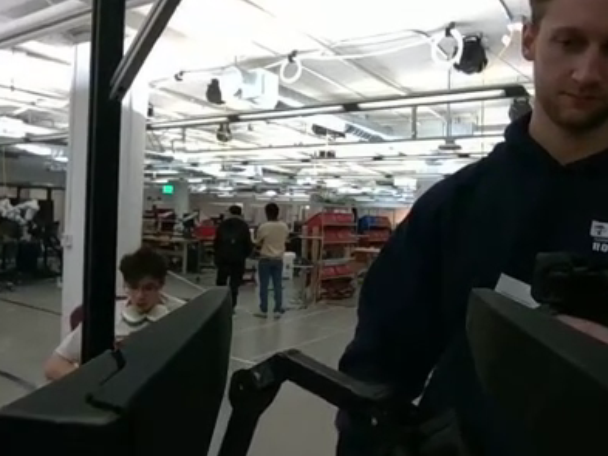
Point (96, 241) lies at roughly 0.679 m from the camera.
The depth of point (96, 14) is 0.666 m.
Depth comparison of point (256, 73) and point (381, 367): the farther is point (256, 73).
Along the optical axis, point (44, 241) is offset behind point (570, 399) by 5.416 m.
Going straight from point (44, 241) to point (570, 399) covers 6.142 m.
